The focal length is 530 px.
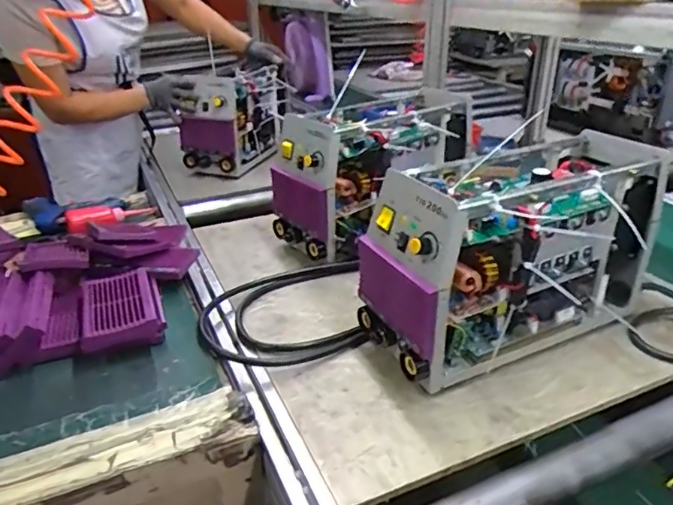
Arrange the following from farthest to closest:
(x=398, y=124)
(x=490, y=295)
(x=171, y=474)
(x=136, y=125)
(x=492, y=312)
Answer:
(x=136, y=125), (x=398, y=124), (x=492, y=312), (x=490, y=295), (x=171, y=474)

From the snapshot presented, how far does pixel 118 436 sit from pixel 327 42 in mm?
1947

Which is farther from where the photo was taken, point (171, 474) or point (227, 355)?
point (227, 355)

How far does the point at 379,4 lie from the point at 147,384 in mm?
1264

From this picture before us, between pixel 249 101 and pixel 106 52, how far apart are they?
1.310 feet

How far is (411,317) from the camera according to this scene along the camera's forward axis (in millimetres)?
602

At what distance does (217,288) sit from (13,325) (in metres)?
0.320

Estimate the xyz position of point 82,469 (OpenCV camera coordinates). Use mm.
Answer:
(-252, 215, 519)

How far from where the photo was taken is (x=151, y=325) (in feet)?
2.191

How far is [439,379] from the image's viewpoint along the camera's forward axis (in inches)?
25.18

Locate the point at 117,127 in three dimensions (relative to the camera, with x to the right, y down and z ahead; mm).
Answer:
(-559, -319, 1337)

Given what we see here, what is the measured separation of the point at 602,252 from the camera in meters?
0.706

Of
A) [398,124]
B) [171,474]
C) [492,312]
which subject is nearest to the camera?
[171,474]

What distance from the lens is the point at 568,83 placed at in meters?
1.720

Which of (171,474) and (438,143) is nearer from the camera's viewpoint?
(171,474)

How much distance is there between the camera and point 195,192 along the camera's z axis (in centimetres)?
129.1

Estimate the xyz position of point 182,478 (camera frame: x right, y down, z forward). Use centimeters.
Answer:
(-16.4, 24.1, 56.1)

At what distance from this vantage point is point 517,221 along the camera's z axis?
593mm

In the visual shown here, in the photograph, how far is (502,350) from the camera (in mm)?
665

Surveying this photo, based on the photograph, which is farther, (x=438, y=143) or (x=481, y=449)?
(x=438, y=143)

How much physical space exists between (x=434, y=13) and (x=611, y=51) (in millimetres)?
659

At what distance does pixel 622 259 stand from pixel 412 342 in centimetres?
35.2

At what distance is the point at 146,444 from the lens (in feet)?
1.806
